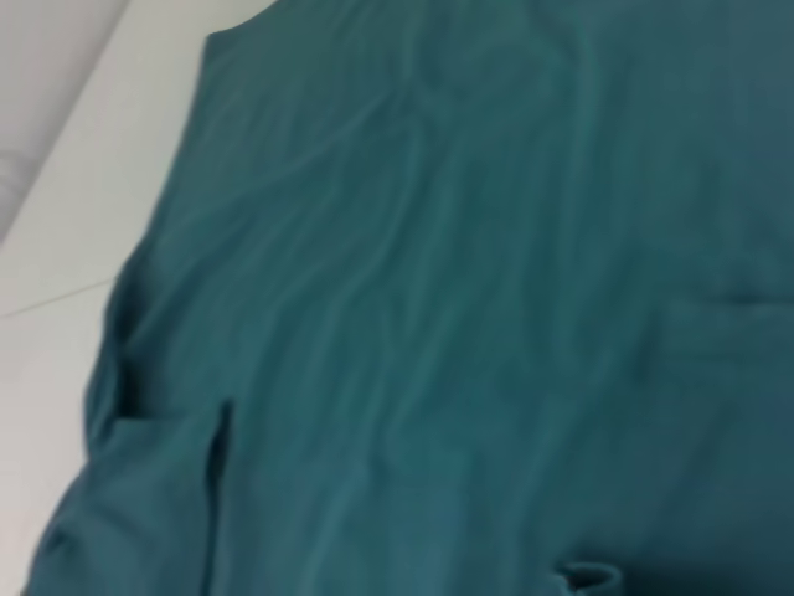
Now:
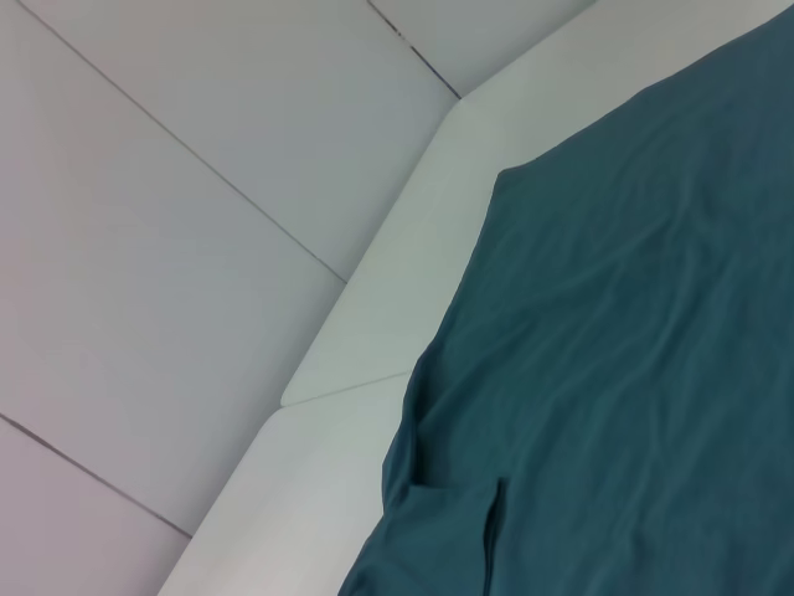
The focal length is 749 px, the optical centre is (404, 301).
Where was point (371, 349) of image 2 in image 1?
[67, 253]
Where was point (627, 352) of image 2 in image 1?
[356, 245]
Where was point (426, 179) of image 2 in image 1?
[123, 42]
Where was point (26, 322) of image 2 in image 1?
out of view
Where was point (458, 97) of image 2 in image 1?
out of view
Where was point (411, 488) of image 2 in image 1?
[117, 423]
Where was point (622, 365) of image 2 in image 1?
[351, 261]
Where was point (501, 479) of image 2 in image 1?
[226, 403]
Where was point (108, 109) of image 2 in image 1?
out of view
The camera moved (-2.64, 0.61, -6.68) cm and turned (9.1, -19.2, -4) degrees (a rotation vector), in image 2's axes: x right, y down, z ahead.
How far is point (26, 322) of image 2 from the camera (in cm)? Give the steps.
Match in image 1: out of view, so can't triangulate
Depth by eye ~ 82.3 cm
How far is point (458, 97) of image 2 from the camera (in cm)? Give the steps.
Match in image 1: out of view, so can't triangulate
Depth by eye ~ 121.1 cm
